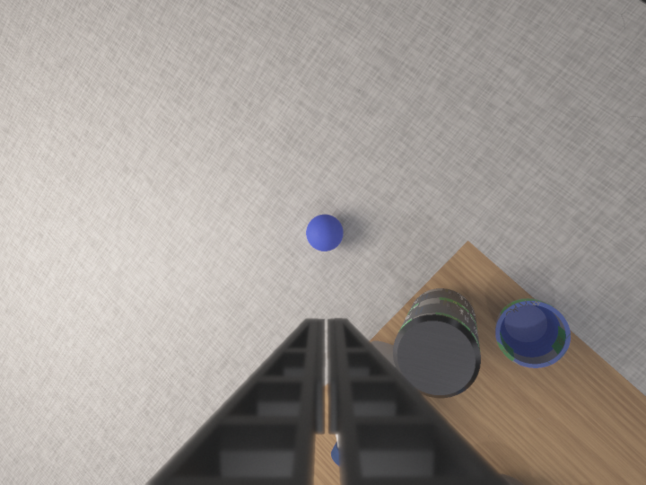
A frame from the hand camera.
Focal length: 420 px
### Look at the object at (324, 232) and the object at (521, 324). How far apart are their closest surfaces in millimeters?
168

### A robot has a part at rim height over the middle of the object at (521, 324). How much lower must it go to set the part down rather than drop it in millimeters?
39

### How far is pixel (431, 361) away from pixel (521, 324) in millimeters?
141

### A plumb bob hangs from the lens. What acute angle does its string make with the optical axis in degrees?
19

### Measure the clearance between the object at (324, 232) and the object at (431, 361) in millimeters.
98

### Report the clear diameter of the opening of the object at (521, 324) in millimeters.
53

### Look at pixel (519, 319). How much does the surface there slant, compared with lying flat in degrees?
0

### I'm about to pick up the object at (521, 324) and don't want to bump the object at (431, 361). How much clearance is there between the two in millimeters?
15

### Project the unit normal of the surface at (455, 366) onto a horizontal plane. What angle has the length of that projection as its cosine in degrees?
90

